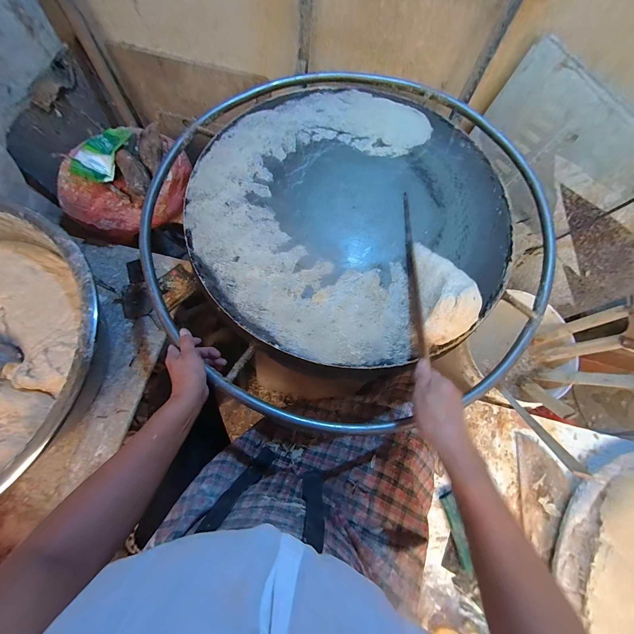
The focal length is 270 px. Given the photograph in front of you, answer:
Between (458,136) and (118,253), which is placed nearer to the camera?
(458,136)

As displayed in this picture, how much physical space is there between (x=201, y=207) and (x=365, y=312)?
36.6 cm

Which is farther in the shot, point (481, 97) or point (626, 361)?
point (626, 361)

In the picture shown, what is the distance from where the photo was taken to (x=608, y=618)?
0.453 meters

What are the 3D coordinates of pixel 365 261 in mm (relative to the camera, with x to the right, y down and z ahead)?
(89, -100, 493)

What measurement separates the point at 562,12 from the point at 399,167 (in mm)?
525

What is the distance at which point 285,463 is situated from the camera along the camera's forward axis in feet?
1.860

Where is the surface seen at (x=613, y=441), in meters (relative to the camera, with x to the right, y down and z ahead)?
(0.665, 0.278, 0.605)

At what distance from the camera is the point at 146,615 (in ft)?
0.619

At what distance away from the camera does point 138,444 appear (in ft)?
1.133

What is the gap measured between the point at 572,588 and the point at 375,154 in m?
0.907

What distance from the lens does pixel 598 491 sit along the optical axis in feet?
1.793

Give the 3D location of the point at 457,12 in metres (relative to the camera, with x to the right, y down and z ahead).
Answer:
(0.322, -0.698, 0.618)

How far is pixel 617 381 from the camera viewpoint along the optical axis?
0.579 meters

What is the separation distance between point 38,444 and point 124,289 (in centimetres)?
36.9

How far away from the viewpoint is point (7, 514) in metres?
0.530

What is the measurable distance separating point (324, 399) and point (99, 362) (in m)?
0.514

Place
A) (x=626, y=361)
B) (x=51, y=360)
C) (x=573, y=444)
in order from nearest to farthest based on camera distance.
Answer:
(x=51, y=360) < (x=573, y=444) < (x=626, y=361)

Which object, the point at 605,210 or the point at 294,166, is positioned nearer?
the point at 294,166

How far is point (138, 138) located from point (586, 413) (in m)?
2.084

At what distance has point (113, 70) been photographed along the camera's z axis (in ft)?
2.781

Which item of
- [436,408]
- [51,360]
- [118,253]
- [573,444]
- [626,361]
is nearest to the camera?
[436,408]

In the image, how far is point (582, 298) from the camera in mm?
745
